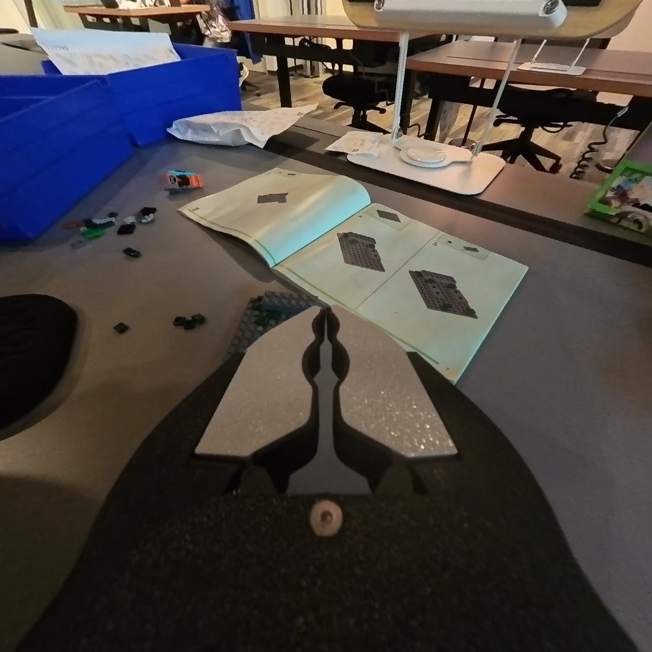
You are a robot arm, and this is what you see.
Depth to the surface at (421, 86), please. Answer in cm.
About 157.3 centimeters

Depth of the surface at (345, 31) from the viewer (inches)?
About 53.8 inches

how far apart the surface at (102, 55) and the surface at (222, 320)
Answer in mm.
About 695 millimeters

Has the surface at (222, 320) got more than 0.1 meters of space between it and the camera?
Yep

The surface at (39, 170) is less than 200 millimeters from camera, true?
Nope

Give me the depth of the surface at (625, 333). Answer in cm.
About 22.9 centimeters

